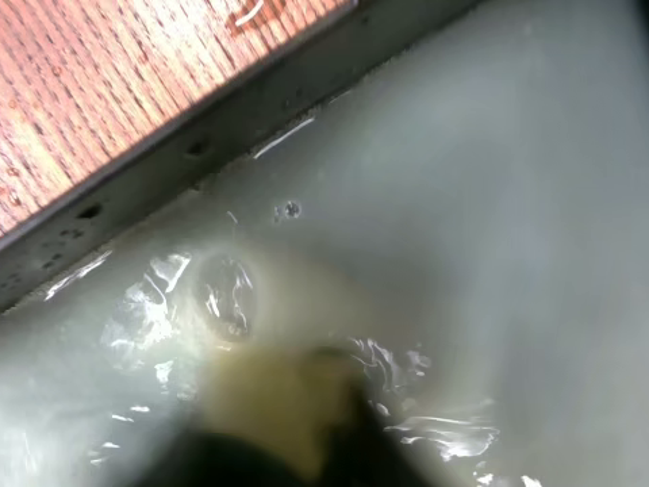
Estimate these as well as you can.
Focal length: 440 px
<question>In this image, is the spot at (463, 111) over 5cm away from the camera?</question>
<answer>yes</answer>
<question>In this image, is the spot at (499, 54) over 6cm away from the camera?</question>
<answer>yes</answer>
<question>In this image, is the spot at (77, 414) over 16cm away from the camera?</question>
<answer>no</answer>
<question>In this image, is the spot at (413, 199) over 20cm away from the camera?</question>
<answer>no</answer>
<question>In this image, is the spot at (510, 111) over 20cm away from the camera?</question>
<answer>no</answer>
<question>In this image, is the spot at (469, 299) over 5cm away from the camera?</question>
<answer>yes</answer>
